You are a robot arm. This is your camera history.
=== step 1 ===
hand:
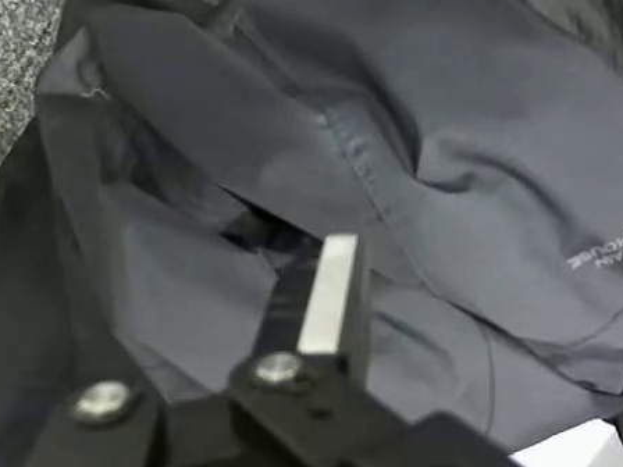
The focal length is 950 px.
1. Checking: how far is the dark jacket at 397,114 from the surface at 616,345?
138 mm
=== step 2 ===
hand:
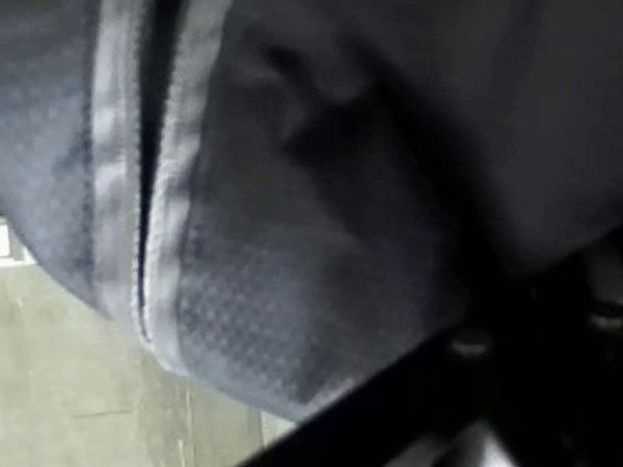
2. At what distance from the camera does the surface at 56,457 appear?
1783 mm
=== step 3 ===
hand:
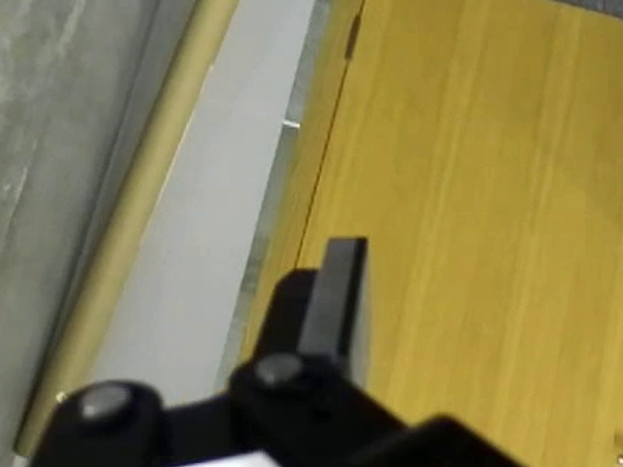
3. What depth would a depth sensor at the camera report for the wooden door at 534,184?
2079 mm
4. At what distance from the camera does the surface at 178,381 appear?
2009 mm
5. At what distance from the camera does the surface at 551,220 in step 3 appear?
2069 mm
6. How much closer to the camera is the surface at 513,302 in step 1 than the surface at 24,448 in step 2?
1403 mm
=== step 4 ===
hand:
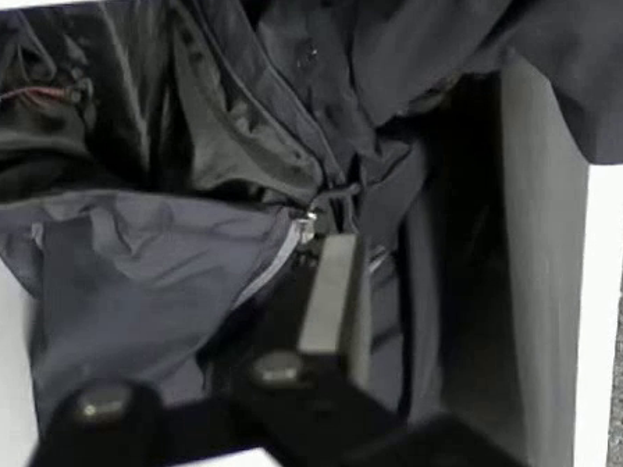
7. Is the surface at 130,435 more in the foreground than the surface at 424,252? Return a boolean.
true
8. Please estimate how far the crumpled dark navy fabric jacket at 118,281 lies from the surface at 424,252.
206 mm
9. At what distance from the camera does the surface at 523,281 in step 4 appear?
600 mm
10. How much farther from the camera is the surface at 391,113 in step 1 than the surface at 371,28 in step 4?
64 mm
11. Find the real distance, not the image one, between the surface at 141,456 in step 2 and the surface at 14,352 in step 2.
290 mm
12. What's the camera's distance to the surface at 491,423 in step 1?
418 mm
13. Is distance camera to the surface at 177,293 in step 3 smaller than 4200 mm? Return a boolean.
true
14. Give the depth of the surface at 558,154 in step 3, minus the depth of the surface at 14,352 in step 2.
308 mm
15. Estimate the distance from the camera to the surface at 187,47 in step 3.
1963 mm
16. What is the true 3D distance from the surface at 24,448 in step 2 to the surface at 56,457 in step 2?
60 mm
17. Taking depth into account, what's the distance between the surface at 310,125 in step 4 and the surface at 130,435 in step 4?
429 mm
